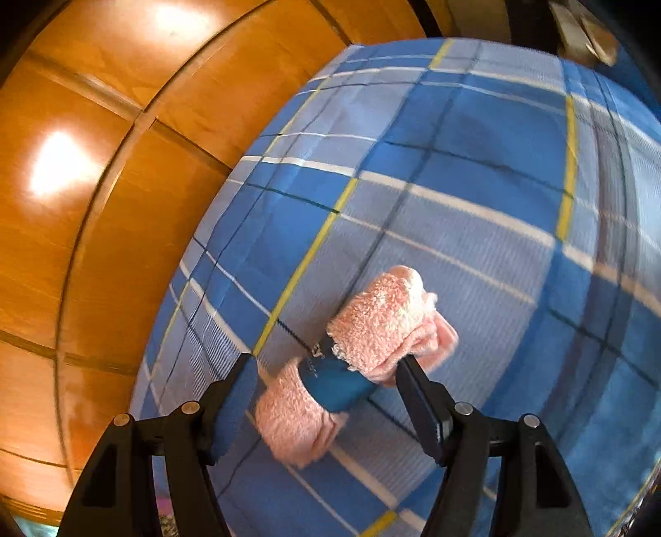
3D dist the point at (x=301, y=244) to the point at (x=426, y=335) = 125 mm
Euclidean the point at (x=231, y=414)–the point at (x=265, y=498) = 141 mm
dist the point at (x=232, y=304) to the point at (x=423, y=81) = 299 mm
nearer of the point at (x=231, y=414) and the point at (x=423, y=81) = the point at (x=231, y=414)
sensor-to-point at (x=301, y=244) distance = 202 mm
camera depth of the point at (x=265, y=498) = 147 mm
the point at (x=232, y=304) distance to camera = 228 mm
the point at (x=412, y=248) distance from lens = 150 mm
